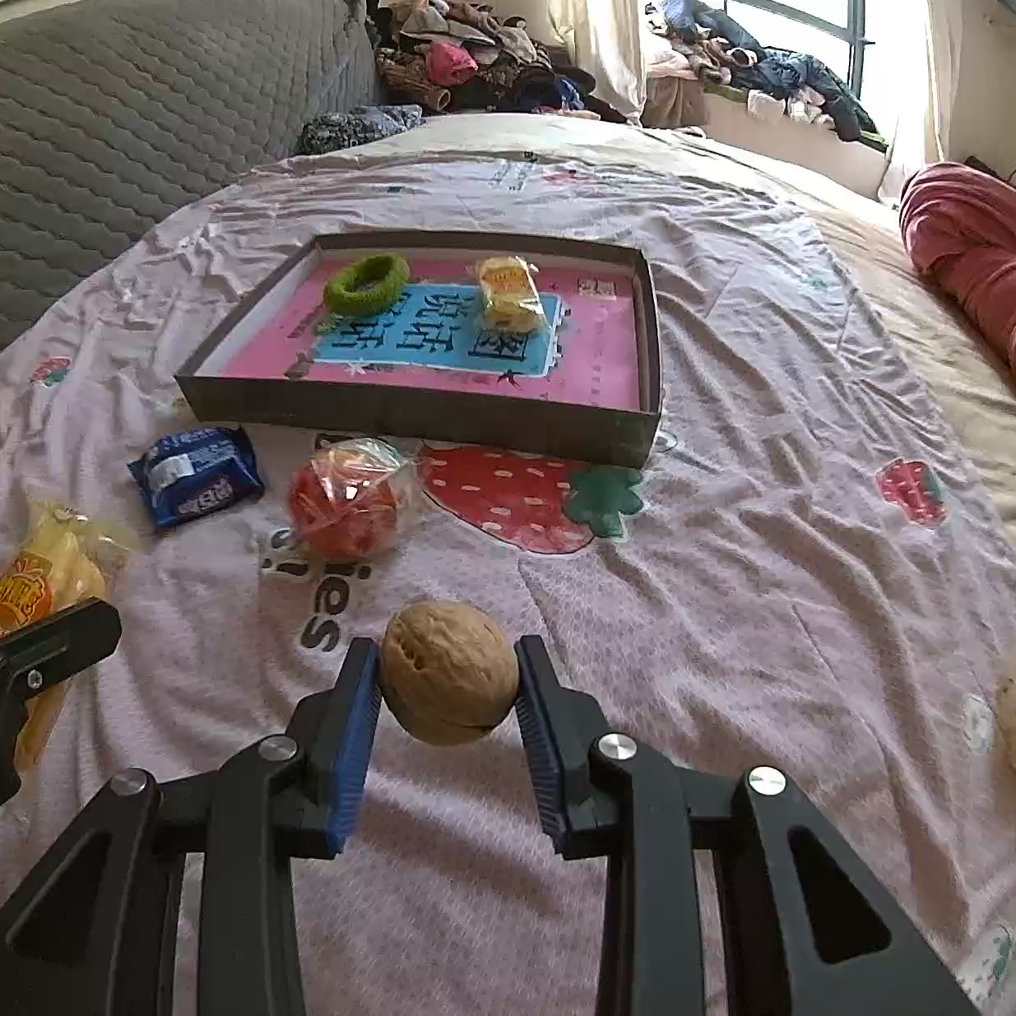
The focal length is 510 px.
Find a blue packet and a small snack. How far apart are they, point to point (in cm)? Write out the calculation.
Blue packet: at (196, 471), depth ~ 24.9 cm
Small snack: at (351, 498), depth ~ 19.1 cm
Difference across the image ~ 10.2 cm
Depth difference = 24.9 - 19.1 = 5.8 cm
Distance = sqrt(difference across the image**2 + depth difference**2) = sqrt(10.2**2 + 5.8**2) = 11.7 cm
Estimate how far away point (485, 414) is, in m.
0.261
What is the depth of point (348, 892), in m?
0.132
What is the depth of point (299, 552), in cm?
23.2
